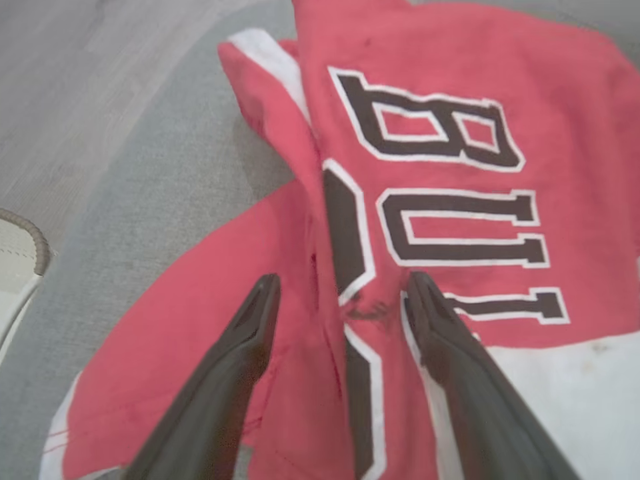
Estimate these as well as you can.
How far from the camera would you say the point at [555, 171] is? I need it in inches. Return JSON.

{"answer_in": 4.3}

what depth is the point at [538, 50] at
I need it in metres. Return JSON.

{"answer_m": 0.115}

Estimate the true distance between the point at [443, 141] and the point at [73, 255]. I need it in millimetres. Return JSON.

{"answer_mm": 180}

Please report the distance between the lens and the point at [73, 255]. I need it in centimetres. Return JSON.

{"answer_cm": 16.8}

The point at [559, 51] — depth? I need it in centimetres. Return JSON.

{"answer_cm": 11.4}

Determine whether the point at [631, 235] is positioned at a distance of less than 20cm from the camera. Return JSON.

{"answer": true}

